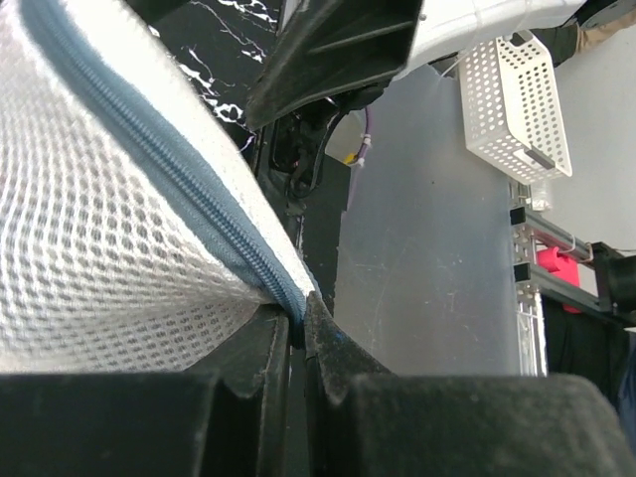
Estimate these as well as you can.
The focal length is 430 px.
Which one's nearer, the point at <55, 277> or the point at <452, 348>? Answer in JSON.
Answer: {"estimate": "point at <55, 277>"}
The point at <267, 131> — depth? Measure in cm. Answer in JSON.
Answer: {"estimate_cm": 49.9}
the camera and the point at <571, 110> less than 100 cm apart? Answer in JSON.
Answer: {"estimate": false}
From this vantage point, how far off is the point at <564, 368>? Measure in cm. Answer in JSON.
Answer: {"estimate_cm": 82.8}
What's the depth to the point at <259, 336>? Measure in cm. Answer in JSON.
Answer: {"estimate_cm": 9.5}
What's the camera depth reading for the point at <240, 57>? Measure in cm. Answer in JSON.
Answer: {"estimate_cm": 50.1}
